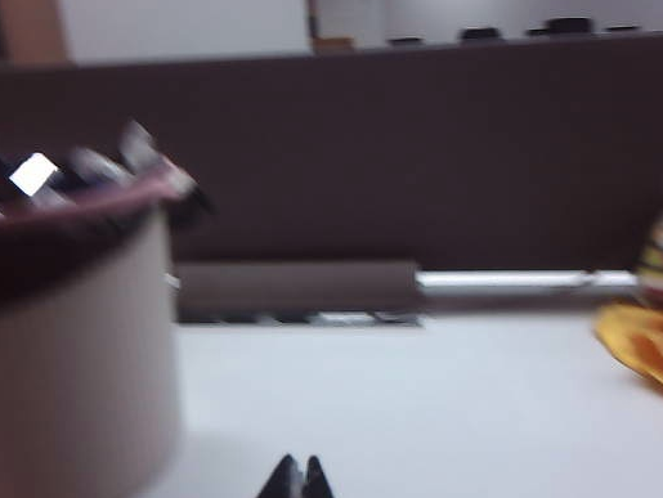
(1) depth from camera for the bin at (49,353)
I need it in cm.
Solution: About 43.1 cm.
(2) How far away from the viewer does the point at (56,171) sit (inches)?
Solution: Maybe 20.0 in.
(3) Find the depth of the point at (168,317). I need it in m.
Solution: Somewhere near 0.528 m.
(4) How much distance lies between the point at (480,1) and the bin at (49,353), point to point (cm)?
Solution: Best guess: 418.8 cm.
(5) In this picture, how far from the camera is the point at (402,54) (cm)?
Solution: About 77.4 cm from the camera.
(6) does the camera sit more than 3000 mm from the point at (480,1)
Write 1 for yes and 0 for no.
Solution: 1
